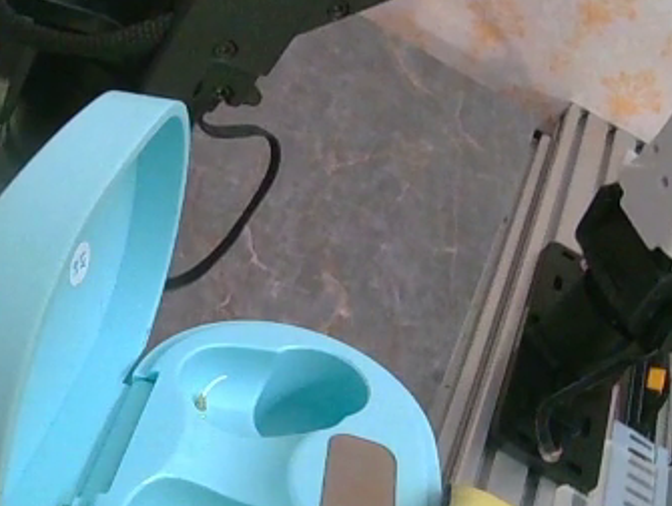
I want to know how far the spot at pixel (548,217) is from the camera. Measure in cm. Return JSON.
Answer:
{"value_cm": 65.9}
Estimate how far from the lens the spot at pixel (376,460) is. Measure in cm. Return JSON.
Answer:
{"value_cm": 9.3}
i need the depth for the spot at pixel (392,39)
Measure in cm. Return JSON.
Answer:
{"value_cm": 74.1}
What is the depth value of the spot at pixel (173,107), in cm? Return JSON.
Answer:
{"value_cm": 8.5}
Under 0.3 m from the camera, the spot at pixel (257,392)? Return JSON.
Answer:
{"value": true}
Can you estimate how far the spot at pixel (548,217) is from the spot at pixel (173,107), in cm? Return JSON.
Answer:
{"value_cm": 60.4}
